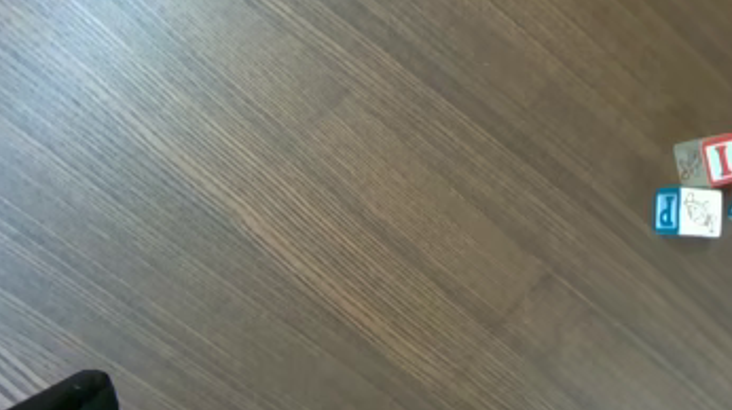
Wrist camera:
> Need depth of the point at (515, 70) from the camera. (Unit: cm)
42.5 centimetres
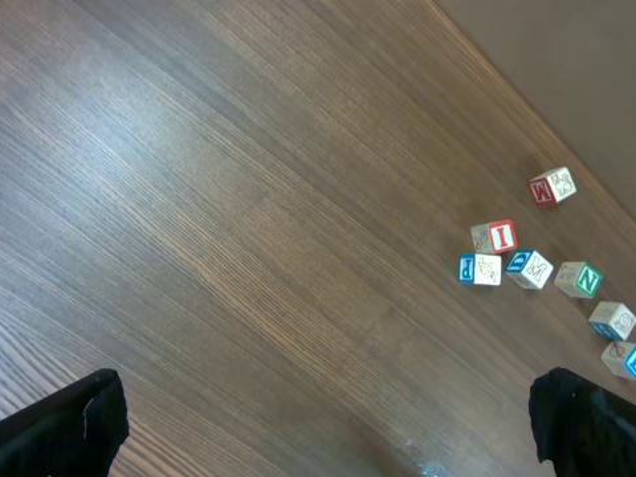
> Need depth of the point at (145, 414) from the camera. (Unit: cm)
37.2 centimetres
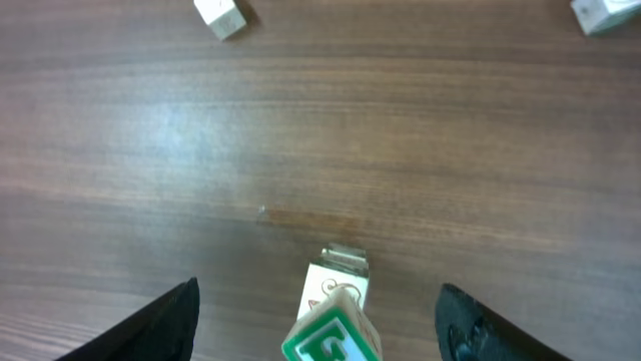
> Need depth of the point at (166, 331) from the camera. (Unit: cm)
7.6 centimetres
